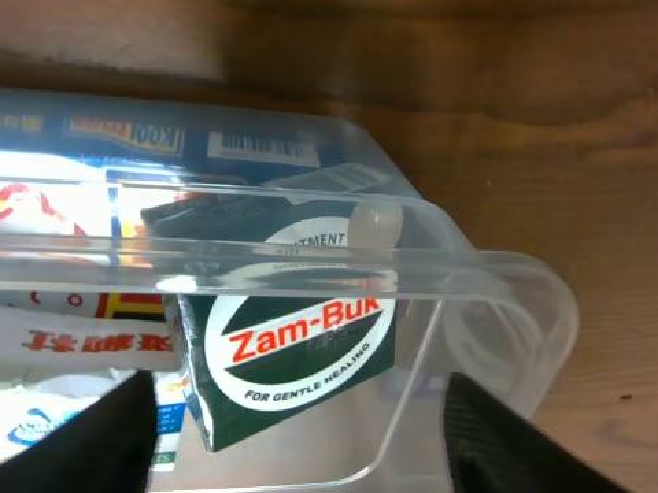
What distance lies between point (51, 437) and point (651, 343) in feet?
0.968

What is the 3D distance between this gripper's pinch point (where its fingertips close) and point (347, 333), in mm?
19

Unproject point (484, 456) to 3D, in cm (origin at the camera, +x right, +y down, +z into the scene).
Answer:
(2.5, 3.4, 7.3)

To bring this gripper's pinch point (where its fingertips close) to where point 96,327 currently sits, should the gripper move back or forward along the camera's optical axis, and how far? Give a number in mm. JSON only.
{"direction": "forward", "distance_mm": 20}

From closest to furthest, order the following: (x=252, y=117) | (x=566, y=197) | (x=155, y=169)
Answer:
(x=155, y=169) → (x=252, y=117) → (x=566, y=197)

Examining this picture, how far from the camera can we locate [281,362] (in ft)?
0.309

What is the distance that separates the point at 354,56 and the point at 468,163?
0.200ft

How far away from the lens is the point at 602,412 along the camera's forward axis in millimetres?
292

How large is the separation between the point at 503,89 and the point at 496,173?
3.3 centimetres

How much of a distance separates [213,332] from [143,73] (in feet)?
0.308

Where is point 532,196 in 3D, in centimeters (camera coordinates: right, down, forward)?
(8.3, -2.0, 18.6)

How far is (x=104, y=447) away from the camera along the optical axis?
6.5cm

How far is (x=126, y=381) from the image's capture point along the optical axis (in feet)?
0.266

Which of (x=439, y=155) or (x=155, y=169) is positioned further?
(x=439, y=155)

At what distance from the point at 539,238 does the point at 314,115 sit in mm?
116

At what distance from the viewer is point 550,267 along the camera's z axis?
21.1cm

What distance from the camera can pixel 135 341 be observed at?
11.4cm

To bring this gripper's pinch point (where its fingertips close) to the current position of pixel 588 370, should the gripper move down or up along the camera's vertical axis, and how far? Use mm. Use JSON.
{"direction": "down", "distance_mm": 37}

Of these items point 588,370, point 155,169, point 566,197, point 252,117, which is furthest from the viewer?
point 588,370

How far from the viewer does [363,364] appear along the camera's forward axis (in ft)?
0.358

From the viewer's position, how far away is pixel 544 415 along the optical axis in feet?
0.931

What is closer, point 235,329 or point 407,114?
point 235,329

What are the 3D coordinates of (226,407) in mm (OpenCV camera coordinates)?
(-22, 34, 93)

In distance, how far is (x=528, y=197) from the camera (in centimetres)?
18.6

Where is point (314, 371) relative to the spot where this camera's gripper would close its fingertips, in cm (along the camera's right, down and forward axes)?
(0.3, -0.6, 0.6)

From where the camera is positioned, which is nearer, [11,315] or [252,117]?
[11,315]

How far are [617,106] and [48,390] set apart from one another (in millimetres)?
204
